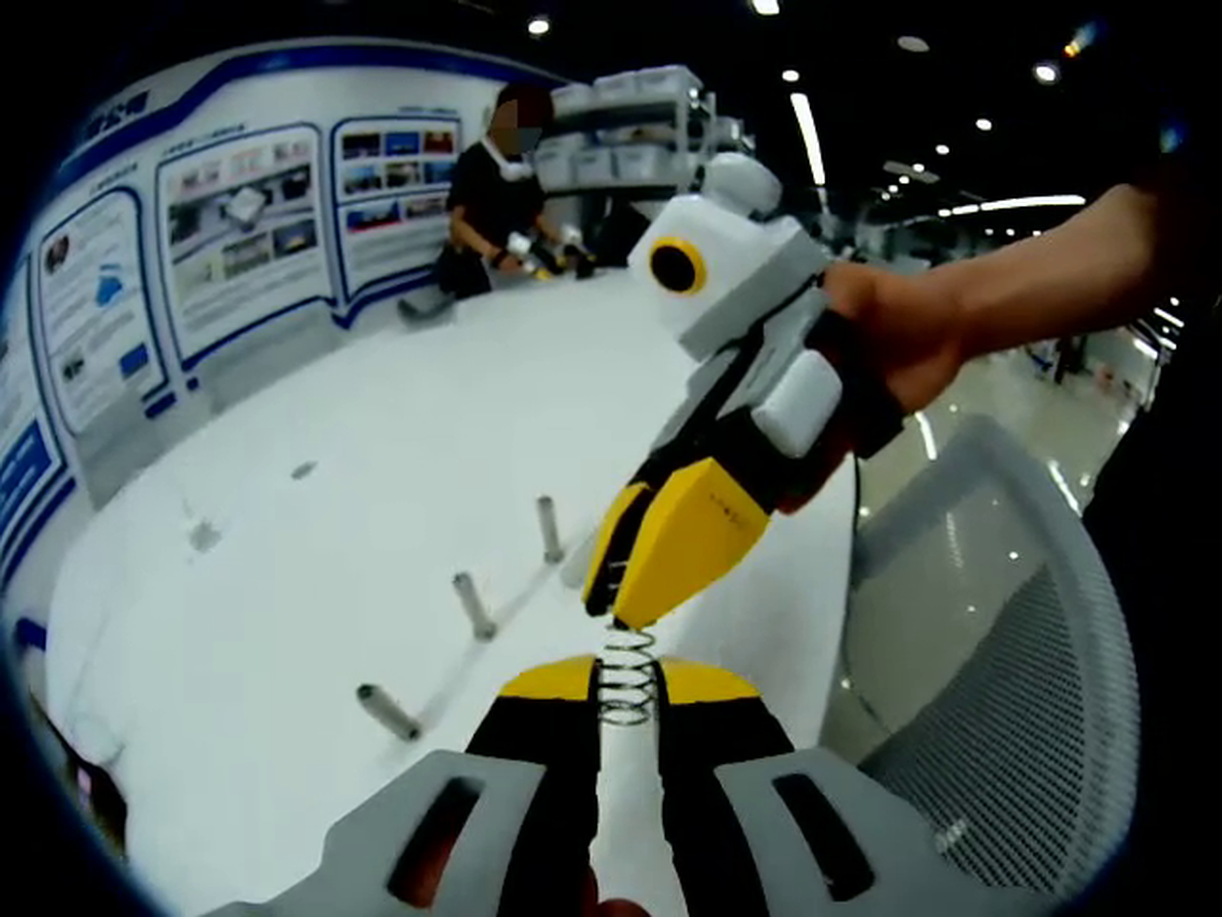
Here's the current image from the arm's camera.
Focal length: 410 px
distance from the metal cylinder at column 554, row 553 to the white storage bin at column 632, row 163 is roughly 99.5 inches
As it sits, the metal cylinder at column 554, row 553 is 2.2 inches tall.
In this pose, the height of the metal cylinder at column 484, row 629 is 2.3 inches.
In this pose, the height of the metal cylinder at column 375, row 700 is 2.2 inches.
